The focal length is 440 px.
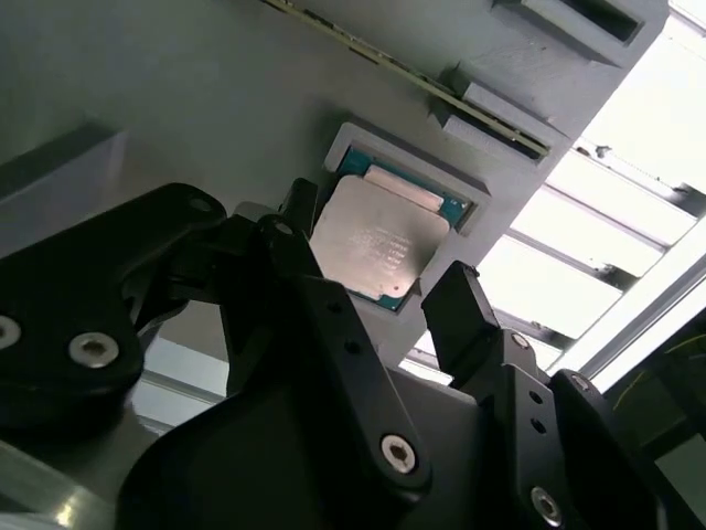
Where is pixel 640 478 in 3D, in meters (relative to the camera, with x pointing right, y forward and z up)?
(0.055, 0.083, -0.041)

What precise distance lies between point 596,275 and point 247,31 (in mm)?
168

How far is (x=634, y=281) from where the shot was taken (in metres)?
0.189

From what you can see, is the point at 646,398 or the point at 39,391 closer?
the point at 39,391

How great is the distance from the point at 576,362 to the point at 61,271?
0.716ft

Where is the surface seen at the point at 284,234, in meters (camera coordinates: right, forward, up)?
(-0.017, 0.109, 0.007)

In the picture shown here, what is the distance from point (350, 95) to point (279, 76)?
24 mm

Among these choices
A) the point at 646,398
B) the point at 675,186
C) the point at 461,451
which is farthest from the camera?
the point at 646,398

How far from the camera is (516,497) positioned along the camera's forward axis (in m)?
0.064

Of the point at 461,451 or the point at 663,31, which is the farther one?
the point at 663,31

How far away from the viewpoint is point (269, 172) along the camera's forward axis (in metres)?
0.161

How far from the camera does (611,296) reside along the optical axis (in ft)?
0.628

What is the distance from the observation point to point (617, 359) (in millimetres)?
210

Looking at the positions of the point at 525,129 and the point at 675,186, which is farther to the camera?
the point at 675,186

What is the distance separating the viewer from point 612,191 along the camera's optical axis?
0.167m

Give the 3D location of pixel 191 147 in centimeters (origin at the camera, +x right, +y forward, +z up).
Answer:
(-5.8, 15.7, 4.2)

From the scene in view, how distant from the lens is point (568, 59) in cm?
13.6

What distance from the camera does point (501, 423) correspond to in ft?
0.269

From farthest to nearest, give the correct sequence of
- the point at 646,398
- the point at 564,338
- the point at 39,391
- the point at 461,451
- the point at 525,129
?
the point at 646,398, the point at 564,338, the point at 525,129, the point at 461,451, the point at 39,391

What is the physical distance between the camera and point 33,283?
6.4 centimetres

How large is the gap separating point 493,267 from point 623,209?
0.054 meters

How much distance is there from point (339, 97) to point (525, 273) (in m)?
0.107

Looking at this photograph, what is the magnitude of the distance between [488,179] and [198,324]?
14.1cm
